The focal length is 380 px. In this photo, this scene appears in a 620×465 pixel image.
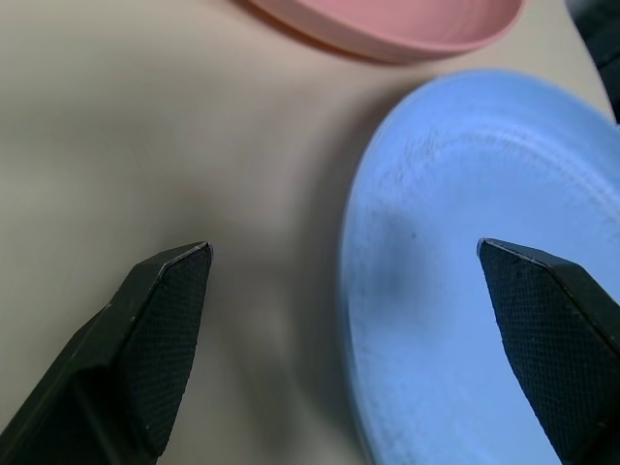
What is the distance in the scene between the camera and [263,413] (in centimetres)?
10.6

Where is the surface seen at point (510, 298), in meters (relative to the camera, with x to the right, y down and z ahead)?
(0.048, 0.016, 0.089)

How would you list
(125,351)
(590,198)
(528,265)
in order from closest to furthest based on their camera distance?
1. (125,351)
2. (528,265)
3. (590,198)

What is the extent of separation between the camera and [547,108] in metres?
0.182

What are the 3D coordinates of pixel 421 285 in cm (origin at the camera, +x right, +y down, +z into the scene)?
(4.1, 1.9, 13.3)

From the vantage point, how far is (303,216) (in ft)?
0.432

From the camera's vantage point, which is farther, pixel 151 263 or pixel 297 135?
pixel 297 135

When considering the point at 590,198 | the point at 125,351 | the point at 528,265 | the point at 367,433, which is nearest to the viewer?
the point at 125,351

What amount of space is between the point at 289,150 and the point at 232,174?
24mm

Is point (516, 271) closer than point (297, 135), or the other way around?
point (516, 271)

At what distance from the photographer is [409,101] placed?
0.137 meters

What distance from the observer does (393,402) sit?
114mm

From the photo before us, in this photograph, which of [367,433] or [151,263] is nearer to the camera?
[151,263]

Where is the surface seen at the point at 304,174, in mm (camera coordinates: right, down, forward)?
(0, -20, 137)

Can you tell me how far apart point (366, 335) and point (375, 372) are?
0.011m

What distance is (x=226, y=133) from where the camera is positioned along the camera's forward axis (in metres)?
0.128

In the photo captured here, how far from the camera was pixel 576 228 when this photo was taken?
7.47 inches

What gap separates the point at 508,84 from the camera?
16.7 cm

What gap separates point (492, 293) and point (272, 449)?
72 mm

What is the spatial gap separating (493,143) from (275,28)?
10.8cm

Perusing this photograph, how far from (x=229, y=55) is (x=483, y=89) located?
0.349 ft

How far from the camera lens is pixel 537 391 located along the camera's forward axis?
0.077 meters

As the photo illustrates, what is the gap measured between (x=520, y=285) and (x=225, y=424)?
0.081 metres
